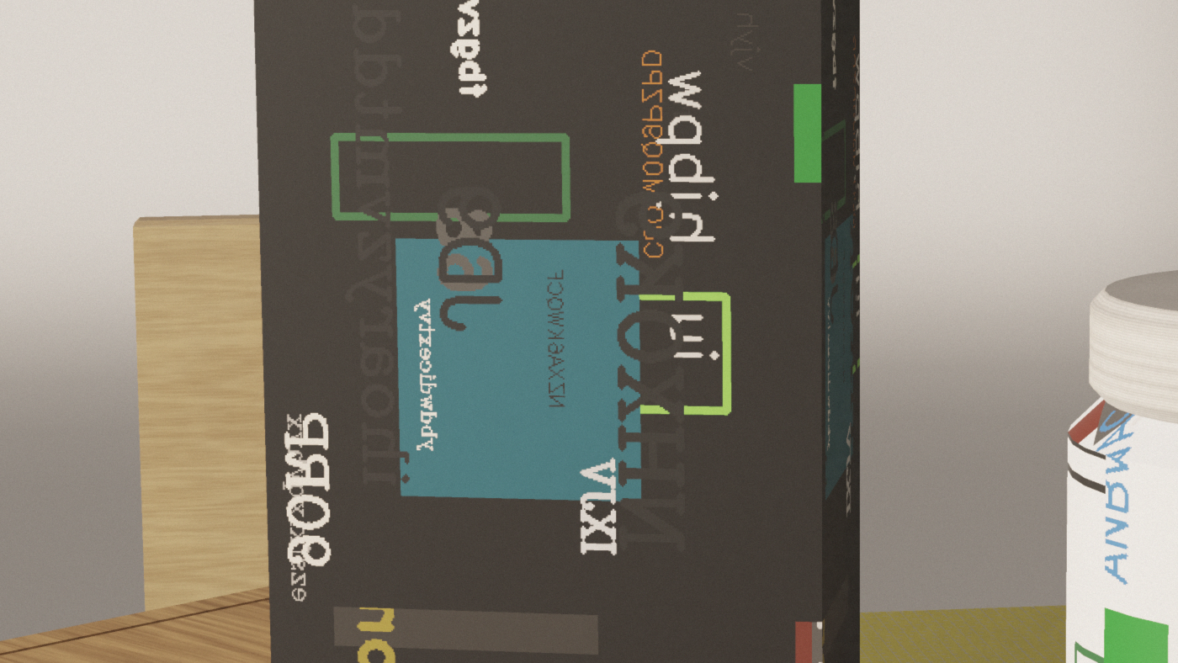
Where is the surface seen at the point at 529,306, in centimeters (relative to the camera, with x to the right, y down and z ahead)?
(-1.1, -0.4, 57.8)

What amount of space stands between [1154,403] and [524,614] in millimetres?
191

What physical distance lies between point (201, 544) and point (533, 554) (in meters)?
1.707

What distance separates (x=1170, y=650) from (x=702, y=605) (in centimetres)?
17.0

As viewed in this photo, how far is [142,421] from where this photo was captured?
2250 millimetres

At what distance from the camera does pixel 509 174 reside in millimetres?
575

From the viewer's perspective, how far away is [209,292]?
2.243 meters

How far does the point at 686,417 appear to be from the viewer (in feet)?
1.887

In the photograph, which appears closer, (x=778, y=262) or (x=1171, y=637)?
(x=1171, y=637)

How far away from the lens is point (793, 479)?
0.573 meters

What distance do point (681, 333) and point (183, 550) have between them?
1.727 meters

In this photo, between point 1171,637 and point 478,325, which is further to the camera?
point 478,325

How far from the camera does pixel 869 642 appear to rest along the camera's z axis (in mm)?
5128

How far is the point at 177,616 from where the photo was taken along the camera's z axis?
0.739 metres

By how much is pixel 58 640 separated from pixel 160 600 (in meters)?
1.568

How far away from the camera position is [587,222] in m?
0.574

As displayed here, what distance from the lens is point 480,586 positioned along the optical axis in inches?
23.11

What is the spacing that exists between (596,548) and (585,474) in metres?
0.014

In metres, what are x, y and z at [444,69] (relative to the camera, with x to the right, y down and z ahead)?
(-0.026, -0.047, 0.575)

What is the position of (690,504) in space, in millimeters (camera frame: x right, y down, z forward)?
(18, 31, 577)
